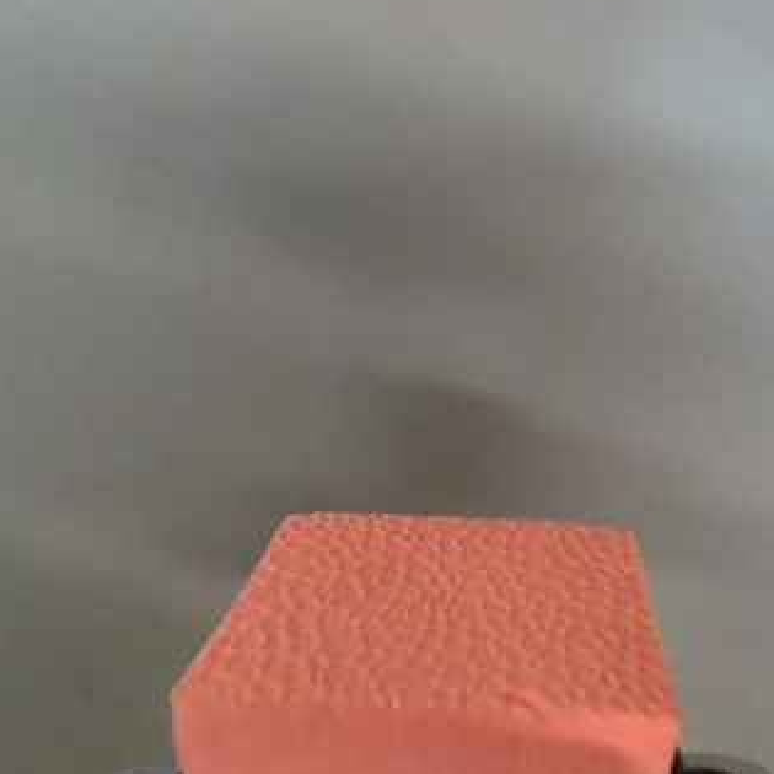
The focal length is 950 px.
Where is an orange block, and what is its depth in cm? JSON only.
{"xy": [426, 723], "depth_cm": 10.8}
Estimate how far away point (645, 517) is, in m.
0.239
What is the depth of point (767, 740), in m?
0.246
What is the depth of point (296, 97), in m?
0.232
